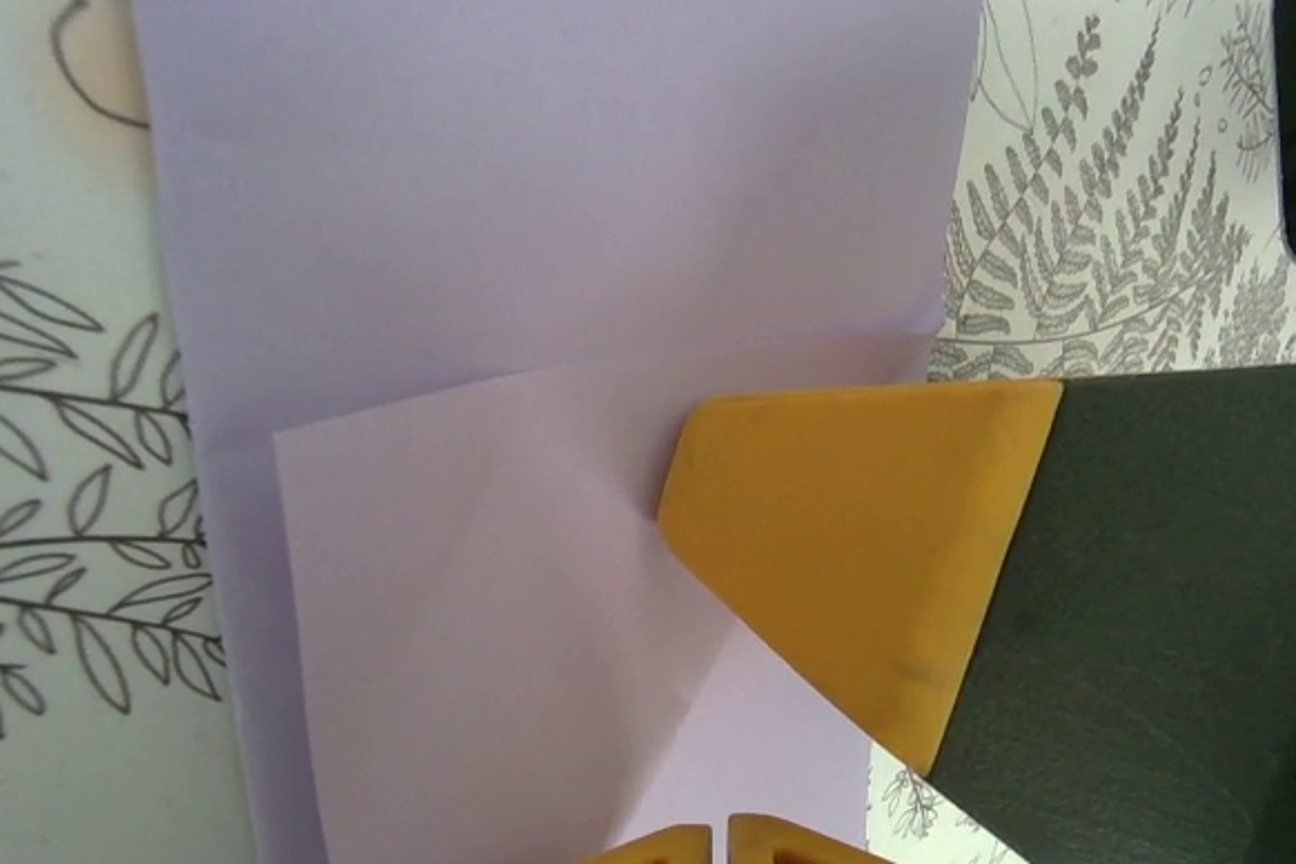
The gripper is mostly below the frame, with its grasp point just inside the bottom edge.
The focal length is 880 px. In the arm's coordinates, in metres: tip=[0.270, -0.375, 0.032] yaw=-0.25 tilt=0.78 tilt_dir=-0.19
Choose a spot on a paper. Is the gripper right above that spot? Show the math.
Paper: at (424, 199)
Going straight down, the gripper lands at: (601, 775)
Offset right in the picture ≈ -0.014 m
Offset up in the picture ≈ 0.067 m
Picture right, in the arm's axes = (cos(yaw), sin(yaw)) = (cos(-0.25), sin(-0.25)) = (0.969, -0.247)
Picture up, in the arm's axes = (-sin(yaw), cos(yaw)) = (0.247, 0.969)
Move = offset right × picture right + offset up × picture up = -0.014 × (0.969, -0.247) + 0.067 × (0.247, 0.969) = (0.003, 0.068) m
Goal = tip + move = (0.270, -0.375) + (0.003, 0.068) = (0.273, -0.307) m
Distance to move = √(0.003² + 0.068²) = 0.068 m
Lined up (within 0.02 m)? 0.068 ≥ 0.02, so no
